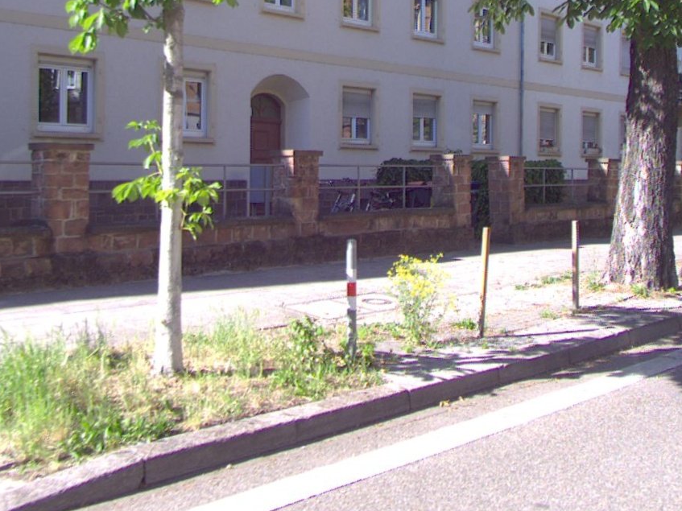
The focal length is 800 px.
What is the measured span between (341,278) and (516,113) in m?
16.7

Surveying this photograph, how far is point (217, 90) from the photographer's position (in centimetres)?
1734

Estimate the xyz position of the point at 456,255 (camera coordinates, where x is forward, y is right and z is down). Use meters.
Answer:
(12.38, 1.74, -0.02)

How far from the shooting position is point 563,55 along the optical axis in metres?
26.9

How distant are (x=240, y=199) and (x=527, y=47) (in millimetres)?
12192

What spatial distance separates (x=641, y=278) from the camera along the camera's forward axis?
364 inches

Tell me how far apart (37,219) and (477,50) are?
17405 millimetres

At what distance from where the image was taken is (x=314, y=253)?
11.5 metres

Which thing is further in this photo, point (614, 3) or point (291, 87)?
point (291, 87)

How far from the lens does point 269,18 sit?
714 inches

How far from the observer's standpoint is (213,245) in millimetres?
10259

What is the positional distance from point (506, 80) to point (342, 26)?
7.15 m

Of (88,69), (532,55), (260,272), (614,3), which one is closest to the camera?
(614,3)

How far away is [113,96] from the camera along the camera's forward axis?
15.6 meters

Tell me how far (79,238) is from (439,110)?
1543cm

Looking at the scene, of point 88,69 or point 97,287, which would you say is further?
point 88,69

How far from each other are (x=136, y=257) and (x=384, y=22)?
1325 cm

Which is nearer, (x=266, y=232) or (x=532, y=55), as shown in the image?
(x=266, y=232)

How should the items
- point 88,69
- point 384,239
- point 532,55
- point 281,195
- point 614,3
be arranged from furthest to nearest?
point 532,55, point 88,69, point 384,239, point 281,195, point 614,3

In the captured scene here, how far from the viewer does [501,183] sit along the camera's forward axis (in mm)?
15039

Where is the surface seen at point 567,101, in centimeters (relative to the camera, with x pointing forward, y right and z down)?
(2724, 764, -504)

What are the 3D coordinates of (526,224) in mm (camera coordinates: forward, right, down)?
(15093, 3403, -567)

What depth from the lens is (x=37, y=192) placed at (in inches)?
352
